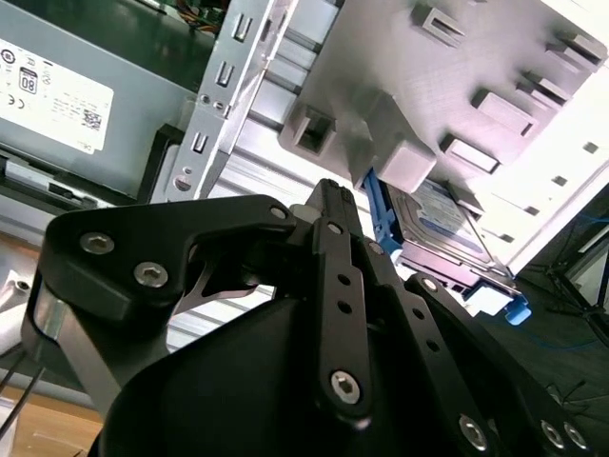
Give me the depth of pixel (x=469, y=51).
31.6 cm
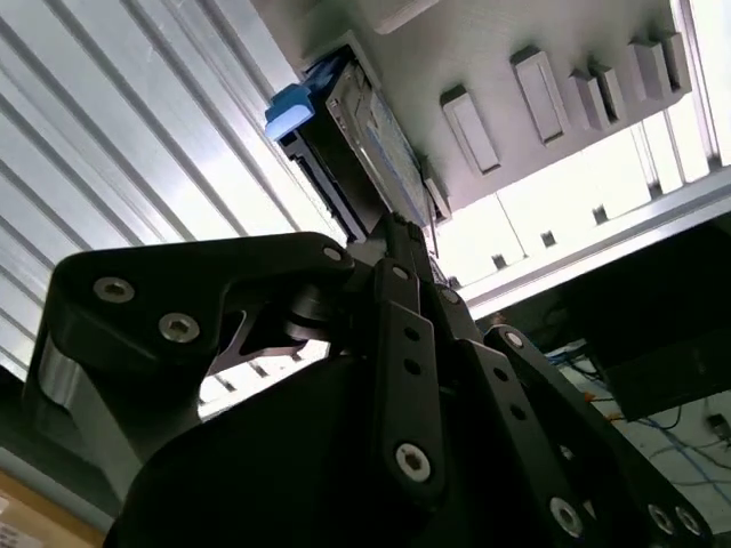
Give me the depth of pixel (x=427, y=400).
7.8 cm
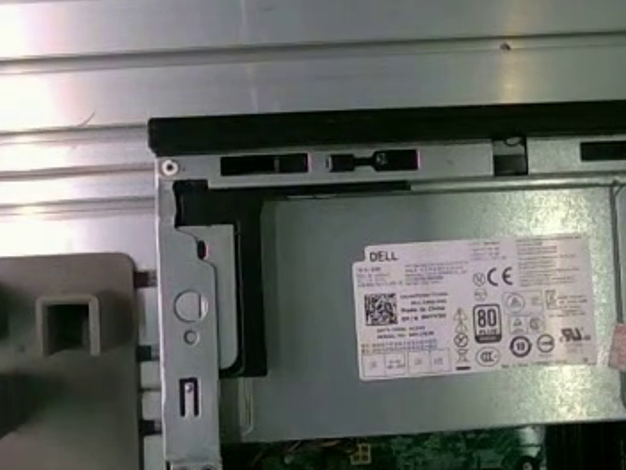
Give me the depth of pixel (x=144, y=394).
37.3 cm
